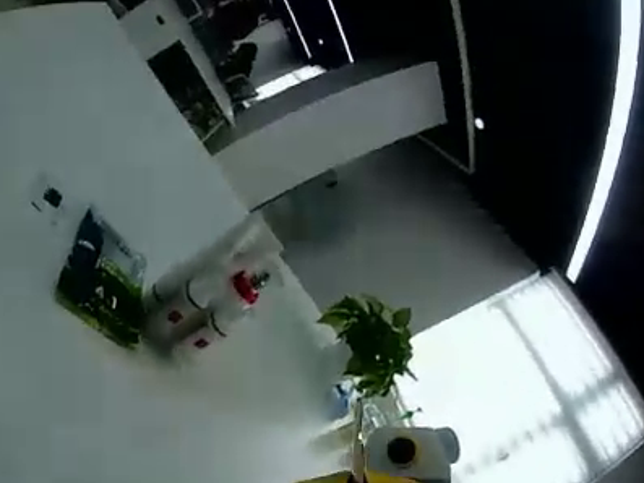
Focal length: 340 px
The distance between the lens and the spot at pixel (237,141) is 267 cm.
Straight-line distance, the spot at pixel (498,359) to the spot at pixel (322,294): 161 cm.
From the lens, the spot at pixel (490,337) is about 237 cm away.
